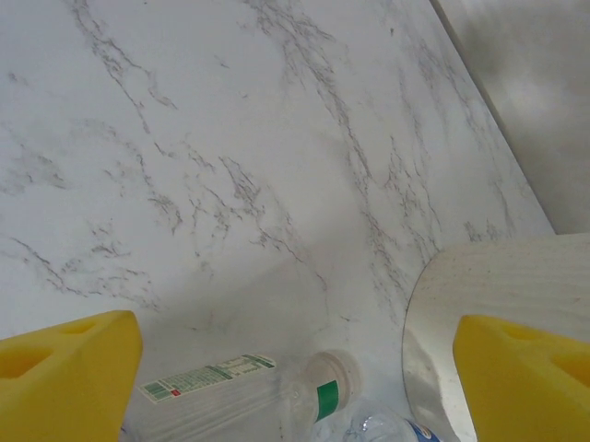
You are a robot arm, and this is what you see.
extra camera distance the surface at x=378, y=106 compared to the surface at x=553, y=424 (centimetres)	28.6
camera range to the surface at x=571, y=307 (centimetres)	24.3
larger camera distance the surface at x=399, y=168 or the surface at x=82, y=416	surface at x=399, y=168
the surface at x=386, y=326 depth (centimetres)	33.3
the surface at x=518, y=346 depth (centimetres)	7.3
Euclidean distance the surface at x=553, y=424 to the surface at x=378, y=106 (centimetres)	32.2
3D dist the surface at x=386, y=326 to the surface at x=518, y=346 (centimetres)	27.3
